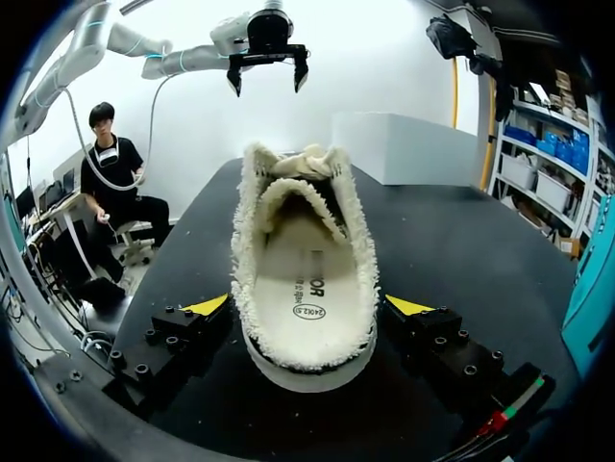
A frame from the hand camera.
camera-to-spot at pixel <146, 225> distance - 1.46 m
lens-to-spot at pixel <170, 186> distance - 1.44 m
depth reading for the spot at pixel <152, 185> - 1.39 m
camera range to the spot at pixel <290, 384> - 0.08 m
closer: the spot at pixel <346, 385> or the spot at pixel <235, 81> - The spot at pixel <346, 385>
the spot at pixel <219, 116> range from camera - 1.25 m
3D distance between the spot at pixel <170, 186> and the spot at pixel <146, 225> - 0.47 m
